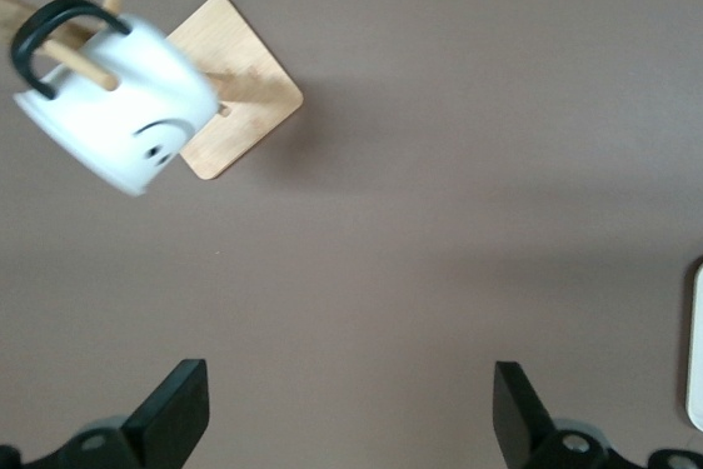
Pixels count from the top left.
**How should I move — left/right, up/down — so the gripper aims at the cup at pixel (125, 130), in inches?**
5.8in left / 3.8in up

**Distance from the jaw tips to the cup at pixel (125, 130) along the approach axis, in inches?**
5.6in

